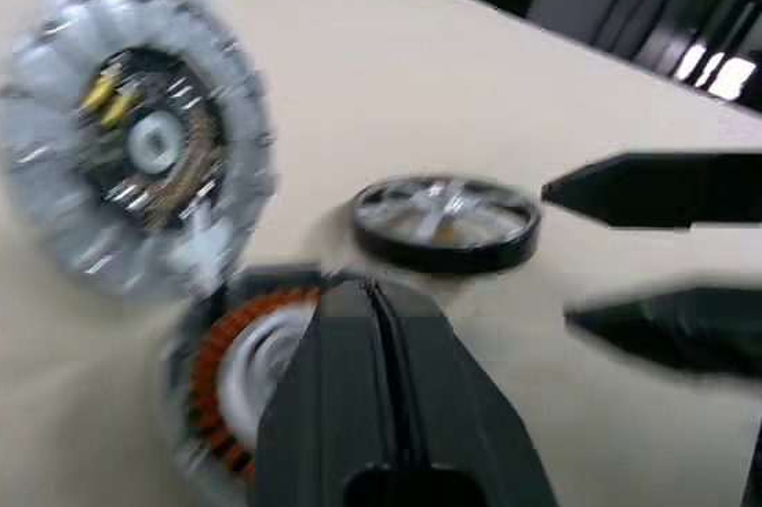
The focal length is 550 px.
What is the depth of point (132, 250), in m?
0.149
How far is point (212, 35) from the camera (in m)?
0.170
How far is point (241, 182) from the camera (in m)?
0.182
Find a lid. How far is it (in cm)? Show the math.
Location: (135, 137)
Edge pixels: (4, 67), (265, 201)
Span in the image = sqrt((265 - 4)^2 + (201 - 67)^2) = 293 px
Real span ≈ 8.7 cm
Depth = focal length * real span / span in the image = 550 * 8.7 / 293 = 16.3 cm
